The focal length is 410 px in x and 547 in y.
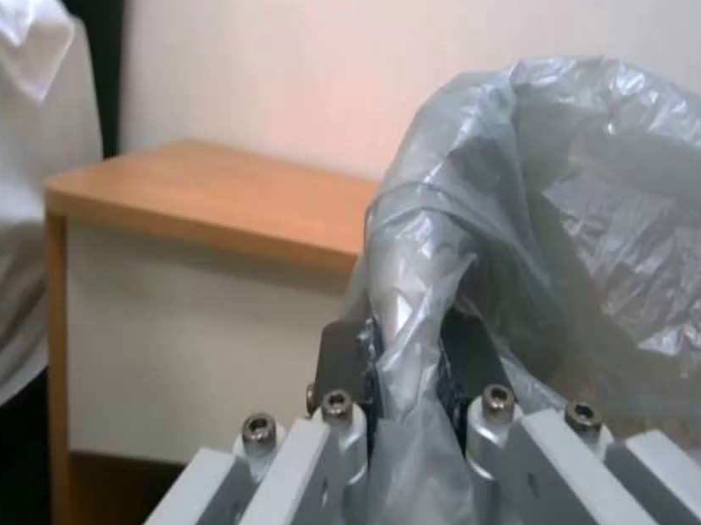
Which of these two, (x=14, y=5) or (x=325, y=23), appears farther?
(x=325, y=23)

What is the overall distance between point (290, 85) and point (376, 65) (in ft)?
0.41

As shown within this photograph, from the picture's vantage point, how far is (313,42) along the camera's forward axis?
58.9 cm

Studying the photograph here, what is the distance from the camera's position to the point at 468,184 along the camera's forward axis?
0.15 m

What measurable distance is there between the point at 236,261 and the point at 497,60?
1.575 feet

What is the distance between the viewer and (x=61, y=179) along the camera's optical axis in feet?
1.02

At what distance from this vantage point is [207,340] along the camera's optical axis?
33.3cm

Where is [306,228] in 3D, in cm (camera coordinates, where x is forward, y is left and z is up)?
(34.5, 3.6, 2.1)

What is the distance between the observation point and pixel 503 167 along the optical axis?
151 millimetres

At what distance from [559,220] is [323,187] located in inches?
14.26

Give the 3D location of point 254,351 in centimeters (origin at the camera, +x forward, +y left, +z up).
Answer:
(33.8, 7.8, -5.5)

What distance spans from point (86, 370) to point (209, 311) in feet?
0.35

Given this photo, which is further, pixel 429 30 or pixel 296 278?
pixel 429 30

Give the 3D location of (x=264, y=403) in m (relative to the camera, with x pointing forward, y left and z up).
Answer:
(0.350, 0.072, -0.091)

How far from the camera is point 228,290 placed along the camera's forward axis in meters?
0.33

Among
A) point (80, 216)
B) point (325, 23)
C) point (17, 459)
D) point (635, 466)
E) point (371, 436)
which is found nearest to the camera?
point (635, 466)

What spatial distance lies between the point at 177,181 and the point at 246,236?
0.12 meters

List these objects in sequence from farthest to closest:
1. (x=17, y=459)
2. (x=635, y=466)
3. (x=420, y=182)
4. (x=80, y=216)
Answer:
(x=17, y=459) > (x=80, y=216) > (x=420, y=182) > (x=635, y=466)

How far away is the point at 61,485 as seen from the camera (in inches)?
13.93

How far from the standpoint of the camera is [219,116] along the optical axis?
23.80 inches

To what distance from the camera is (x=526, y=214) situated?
161mm

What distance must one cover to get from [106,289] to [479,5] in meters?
0.55

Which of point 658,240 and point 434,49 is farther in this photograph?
point 434,49
